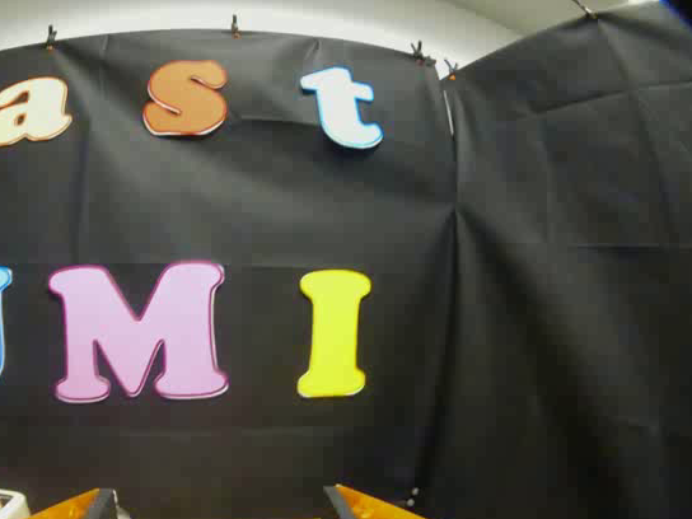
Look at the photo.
Of the point at (52, 377) and the point at (436, 213), the one nearer the lens is the point at (52, 377).
A string stretched from the point at (436, 213) to the point at (384, 500) would measure 88.7 cm.
Of the point at (176, 71) and the point at (145, 449), the one in front from the camera's view is the point at (145, 449).
The distance between the lens and the point at (384, 500) is 94.1 cm.
